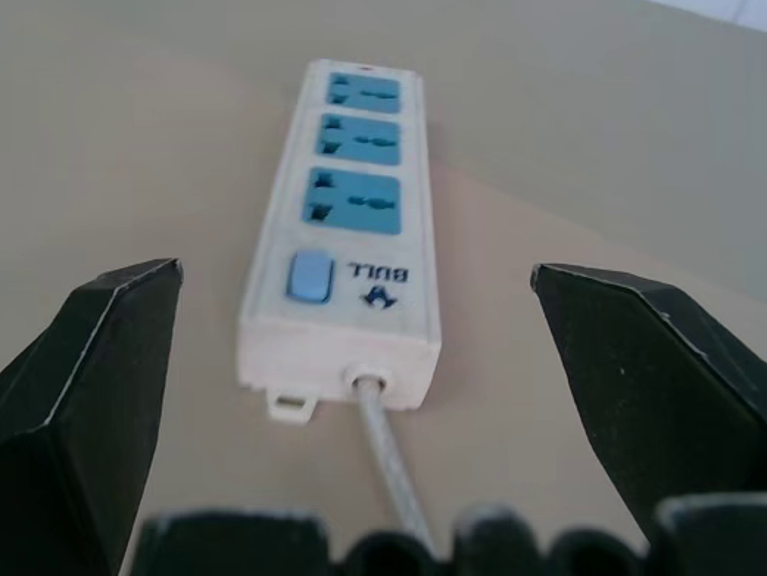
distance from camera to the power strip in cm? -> 18.2 centimetres
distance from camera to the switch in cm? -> 18.6 centimetres
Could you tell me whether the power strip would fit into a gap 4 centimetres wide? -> nope
